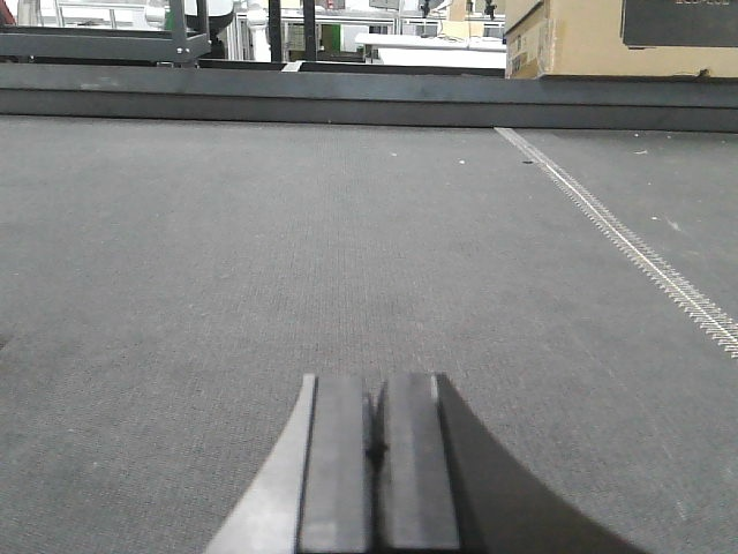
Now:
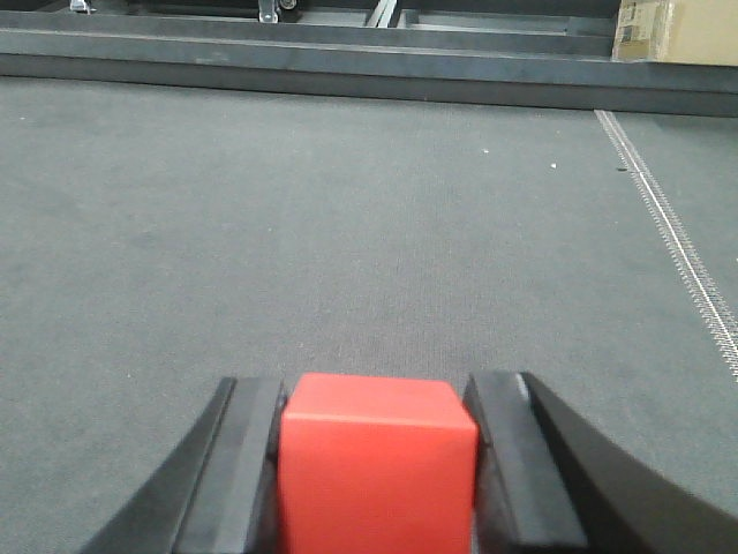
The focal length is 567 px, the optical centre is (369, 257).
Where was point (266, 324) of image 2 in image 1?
[147, 291]
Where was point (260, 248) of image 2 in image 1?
[143, 230]
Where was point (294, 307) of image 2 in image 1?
[183, 275]
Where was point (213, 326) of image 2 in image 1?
[78, 296]
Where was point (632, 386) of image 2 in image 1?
[573, 316]
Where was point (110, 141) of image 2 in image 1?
out of view
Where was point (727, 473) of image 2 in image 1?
[694, 381]
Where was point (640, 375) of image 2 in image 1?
[580, 307]
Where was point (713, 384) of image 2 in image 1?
[657, 310]
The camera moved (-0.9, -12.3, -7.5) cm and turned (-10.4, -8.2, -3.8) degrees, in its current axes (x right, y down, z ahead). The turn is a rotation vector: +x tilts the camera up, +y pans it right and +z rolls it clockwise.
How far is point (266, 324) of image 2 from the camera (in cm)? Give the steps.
Match in image 1: (147, 291)
Lens distortion: small
Without the rotation = (147, 291) rotated by (10.4, 8.2, 3.8) degrees = (237, 177)
Parallax in y = 177 - 324 = -147 px
Pixels from centre = 177 - 257 = -80 px
Depth = (focal length * move down - pixels from centre * move ahead) / parallax = (567 * (-12.3) - (-80) * (-7.5)) / (-147) = (-6974.1 - 600) / (-147) = -7574.1 / (-147) = 51.5 cm
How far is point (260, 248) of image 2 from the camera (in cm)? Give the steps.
Match in image 1: (143, 230)
Lens distortion: small
Without the rotation = (143, 230) rotated by (10.4, 8.2, 3.8) degrees = (234, 116)
Parallax in y = 116 - 248 = -132 px
Pixels from centre = 116 - 257 = -141 px
Depth = (focal length * move down - pixels from centre * move ahead) / parallax = (567 * (-12.3) - (-141) * (-7.5)) / (-132) = (-6974.1 - 1057.5) / (-132) = -8031.6 / (-132) = 60.8 cm
